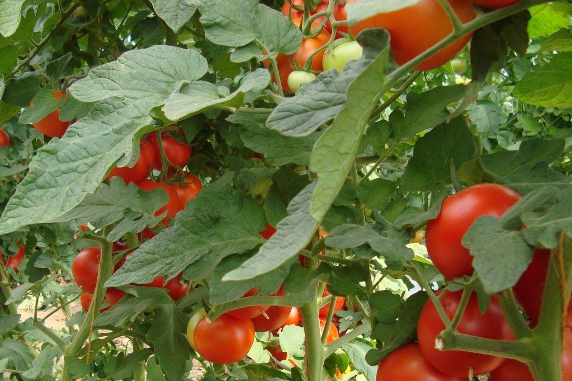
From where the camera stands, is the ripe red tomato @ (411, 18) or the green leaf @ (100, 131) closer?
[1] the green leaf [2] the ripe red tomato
2
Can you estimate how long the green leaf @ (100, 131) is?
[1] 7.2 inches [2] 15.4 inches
1
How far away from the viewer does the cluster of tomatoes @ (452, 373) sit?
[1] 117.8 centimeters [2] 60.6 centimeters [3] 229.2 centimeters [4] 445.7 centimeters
2
